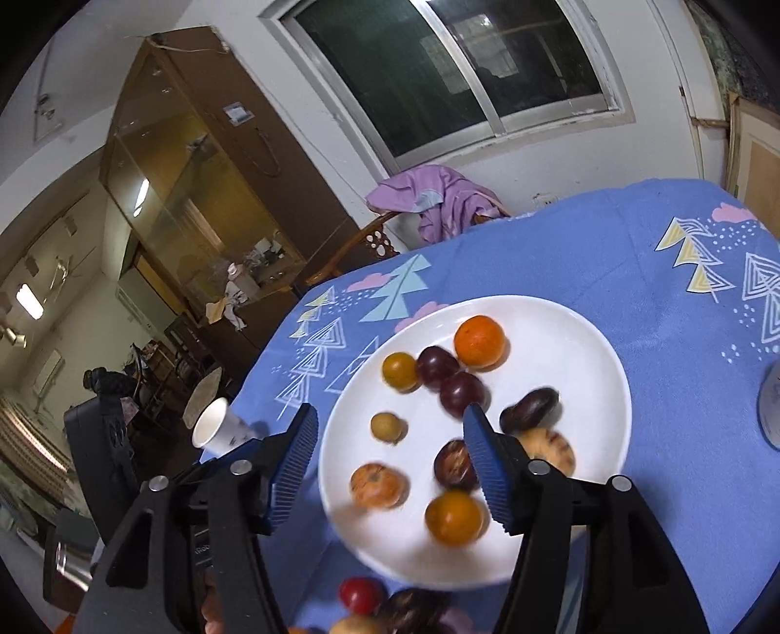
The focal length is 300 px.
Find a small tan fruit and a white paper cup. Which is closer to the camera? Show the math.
Small tan fruit: at (387, 427), depth ≈ 24.5 cm
White paper cup: at (217, 431), depth ≈ 29.8 cm
Comparison: 24.5 < 29.8
Closer: small tan fruit
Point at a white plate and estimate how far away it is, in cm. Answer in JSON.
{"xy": [575, 332], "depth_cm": 21.2}
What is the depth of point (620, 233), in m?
0.279
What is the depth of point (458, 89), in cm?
93.6
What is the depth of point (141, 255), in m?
2.868
